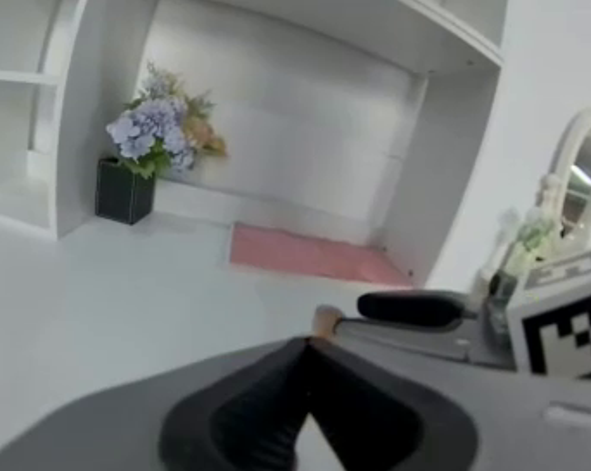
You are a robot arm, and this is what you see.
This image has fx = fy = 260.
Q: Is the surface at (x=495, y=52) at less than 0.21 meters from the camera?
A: no
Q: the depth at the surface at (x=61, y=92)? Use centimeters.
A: I'd say 26.3 centimeters.
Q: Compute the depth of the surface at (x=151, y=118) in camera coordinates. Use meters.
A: It's roughly 0.345 meters from the lens.
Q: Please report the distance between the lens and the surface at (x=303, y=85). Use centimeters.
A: The depth is 54.1 centimeters.
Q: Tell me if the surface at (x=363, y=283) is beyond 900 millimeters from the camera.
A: no
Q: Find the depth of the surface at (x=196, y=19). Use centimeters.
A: 44.1 centimeters or so.
